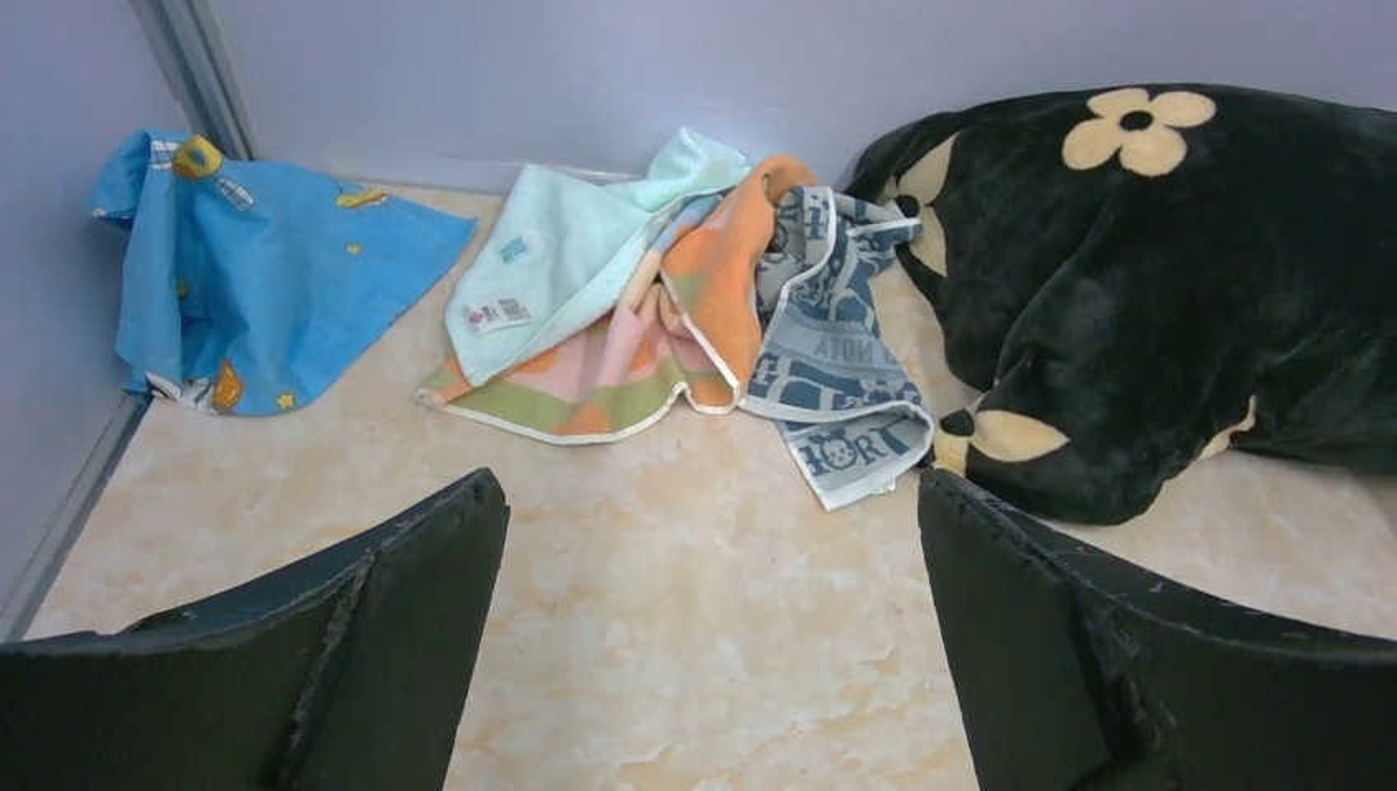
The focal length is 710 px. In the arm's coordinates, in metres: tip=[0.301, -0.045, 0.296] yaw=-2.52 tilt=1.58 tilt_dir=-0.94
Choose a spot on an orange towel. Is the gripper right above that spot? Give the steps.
Orange towel: pixel (699, 272)
Spot straight below the gripper: (629, 790)
Error right in the picture ≈ 0.021 m
Error up in the picture ≈ 0.325 m
Picture right, in the arm's axes = (cos(yaw), sin(yaw)) = (cos(-2.52), sin(-2.52)) = (-0.813, -0.582)
Picture up, in the arm's axes = (-sin(yaw), cos(yaw)) = (0.582, -0.813)
Move = error right × picture right + error up × picture up = 0.021 × (-0.813, -0.582) + 0.325 × (0.582, -0.813) = (0.172, -0.276) m
Goal = tip + move = (0.301, -0.045) + (0.172, -0.276) = (0.473, -0.321) m
Distance to move = √(0.172² + (-0.276)²) = 0.325 m
Lined up (within 0.02 m)? 0.325 ≥ 0.02, so no
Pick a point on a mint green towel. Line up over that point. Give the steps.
Mint green towel: pixel (567, 248)
Spot straight below the gripper: (629, 790)
Error right in the picture ≈ -0.079 m
Error up in the picture ≈ 0.360 m
Picture right, in the arm's axes = (cos(yaw), sin(yaw)) = (cos(-2.52), sin(-2.52)) = (-0.813, -0.582)
Picture up, in the arm's axes = (-sin(yaw), cos(yaw)) = (0.582, -0.813)
Move = error right × picture right + error up × picture up = -0.079 × (-0.813, -0.582) + 0.360 × (0.582, -0.813) = (0.274, -0.247) m
Goal = tip + move = (0.301, -0.045) + (0.274, -0.247) = (0.575, -0.292) m
Distance to move = √(0.274² + (-0.247)²) = 0.369 m
Lined up already (within 0.02 m)? 0.369 ≥ 0.02, so no
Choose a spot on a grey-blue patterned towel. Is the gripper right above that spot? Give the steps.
Grey-blue patterned towel: pixel (826, 353)
Spot straight below the gripper: (629, 790)
Error right in the picture ≈ 0.125 m
Error up in the picture ≈ 0.299 m
Picture right, in the arm's axes = (cos(yaw), sin(yaw)) = (cos(-2.52), sin(-2.52)) = (-0.813, -0.582)
Picture up, in the arm's axes = (-sin(yaw), cos(yaw)) = (0.582, -0.813)
Move = error right × picture right + error up × picture up = 0.125 × (-0.813, -0.582) + 0.299 × (0.582, -0.813) = (0.072, -0.316) m
Goal = tip + move = (0.301, -0.045) + (0.072, -0.316) = (0.373, -0.361) m
Distance to move = √(0.072² + (-0.316)²) = 0.324 m
Lined up (within 0.02 m)? 0.324 ≥ 0.02, so no
